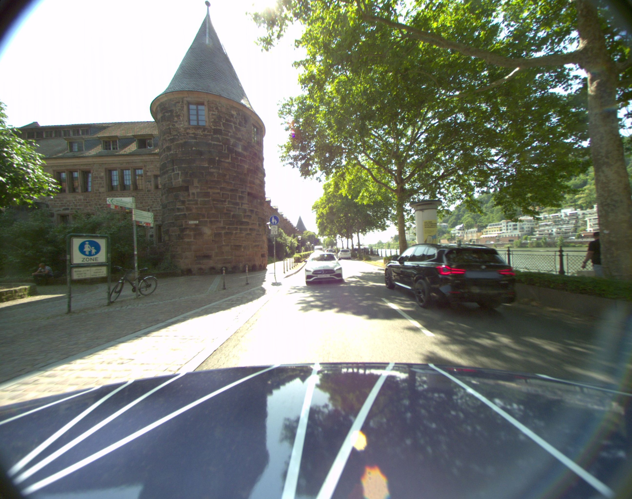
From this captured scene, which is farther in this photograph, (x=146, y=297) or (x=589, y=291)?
(x=146, y=297)

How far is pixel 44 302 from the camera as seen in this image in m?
8.35

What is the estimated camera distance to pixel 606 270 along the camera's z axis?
5.06 metres

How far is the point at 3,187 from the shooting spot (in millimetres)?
7115

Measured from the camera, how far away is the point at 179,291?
9.73m

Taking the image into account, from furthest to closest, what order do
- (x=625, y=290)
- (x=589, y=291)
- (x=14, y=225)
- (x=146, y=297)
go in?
1. (x=14, y=225)
2. (x=146, y=297)
3. (x=589, y=291)
4. (x=625, y=290)

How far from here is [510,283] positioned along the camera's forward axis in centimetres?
395

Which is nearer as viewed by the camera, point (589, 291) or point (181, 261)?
point (589, 291)

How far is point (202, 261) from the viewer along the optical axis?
14443 millimetres

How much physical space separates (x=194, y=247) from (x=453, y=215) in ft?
67.3

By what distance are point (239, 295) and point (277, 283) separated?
326 cm

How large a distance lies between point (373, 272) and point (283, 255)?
24.4m

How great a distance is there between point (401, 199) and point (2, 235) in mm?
25079

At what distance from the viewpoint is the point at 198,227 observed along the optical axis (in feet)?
46.1

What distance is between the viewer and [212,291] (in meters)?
9.58

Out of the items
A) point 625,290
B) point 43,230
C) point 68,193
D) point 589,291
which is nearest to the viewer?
point 625,290

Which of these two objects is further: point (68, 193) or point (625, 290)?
point (68, 193)

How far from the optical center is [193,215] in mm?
13964

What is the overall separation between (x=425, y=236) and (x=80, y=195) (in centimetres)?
2582

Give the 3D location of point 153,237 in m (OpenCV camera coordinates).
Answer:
(-12.85, -1.14, 17.42)

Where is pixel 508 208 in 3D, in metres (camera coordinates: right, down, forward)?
(11.93, -2.72, 13.81)

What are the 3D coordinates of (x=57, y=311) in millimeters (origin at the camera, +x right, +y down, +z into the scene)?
(-8121, 1853, 6931)

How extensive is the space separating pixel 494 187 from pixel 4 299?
25.2 m
